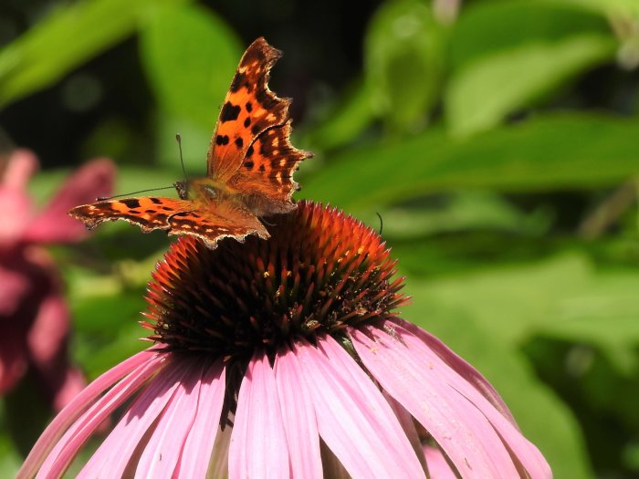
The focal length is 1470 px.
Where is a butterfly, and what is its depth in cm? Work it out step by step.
Pixel: (229, 167)
Opposite edges: (149, 231), (289, 99)
Size in the image = √((289 − 149)² + (231 − 99)²) = 192 px
Real size ≈ 2.8 cm
Depth = focal length × real size / size in the image = 1470 × 2.8 / 192 = 21.4 cm
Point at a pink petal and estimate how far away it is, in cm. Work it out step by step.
Pixel: (436, 403)
Opposite edges: (361, 328), (508, 476)
Size in the image = √((508 − 361)² + (476 − 328)²) = 209 px
Real size ≈ 2.8 cm
Depth = focal length × real size / size in the image = 1470 × 2.8 / 209 = 19.7 cm
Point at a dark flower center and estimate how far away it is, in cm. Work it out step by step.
Pixel: (271, 286)
Opposite edges: (147, 313), (393, 262)
Size in the image = √((393 − 147)² + (313 − 262)²) = 251 px
Real size ≈ 3.8 cm
Depth = focal length × real size / size in the image = 1470 × 3.8 / 251 = 22.3 cm
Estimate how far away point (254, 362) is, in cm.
20.7
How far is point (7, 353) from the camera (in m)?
0.275
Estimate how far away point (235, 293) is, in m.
0.218
